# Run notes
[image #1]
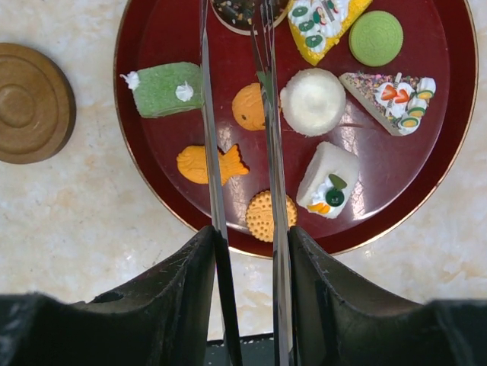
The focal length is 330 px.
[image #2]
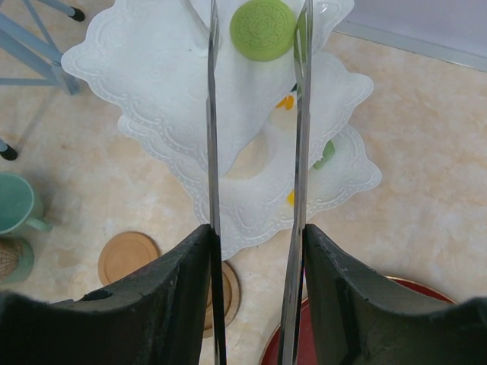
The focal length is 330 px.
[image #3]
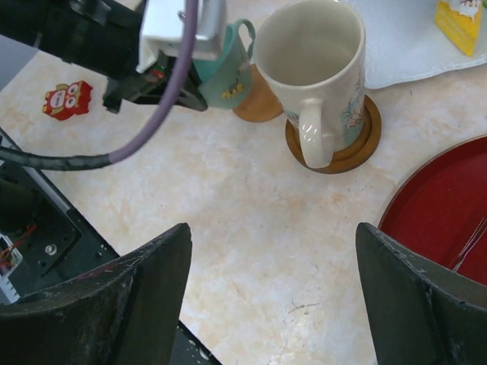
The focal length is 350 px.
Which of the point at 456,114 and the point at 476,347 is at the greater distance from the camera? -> point at 456,114
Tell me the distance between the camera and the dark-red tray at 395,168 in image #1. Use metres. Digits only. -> 0.297
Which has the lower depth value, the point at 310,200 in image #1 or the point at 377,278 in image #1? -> point at 310,200 in image #1
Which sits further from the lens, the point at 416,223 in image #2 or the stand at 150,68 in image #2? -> point at 416,223 in image #2
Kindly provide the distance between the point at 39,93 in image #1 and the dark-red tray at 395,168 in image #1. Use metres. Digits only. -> 0.337
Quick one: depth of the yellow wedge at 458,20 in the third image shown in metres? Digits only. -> 0.358
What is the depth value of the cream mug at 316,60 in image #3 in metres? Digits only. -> 0.336
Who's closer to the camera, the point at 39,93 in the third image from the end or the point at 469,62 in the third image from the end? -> point at 469,62 in the third image from the end
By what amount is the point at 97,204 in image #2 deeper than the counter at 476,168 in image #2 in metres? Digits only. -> 0.084
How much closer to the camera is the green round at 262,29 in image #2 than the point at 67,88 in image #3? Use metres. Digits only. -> 0.344
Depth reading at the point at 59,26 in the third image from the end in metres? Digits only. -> 0.308
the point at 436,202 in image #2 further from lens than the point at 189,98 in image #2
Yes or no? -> yes
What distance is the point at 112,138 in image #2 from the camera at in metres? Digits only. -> 0.519
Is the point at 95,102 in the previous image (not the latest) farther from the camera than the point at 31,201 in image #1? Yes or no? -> yes
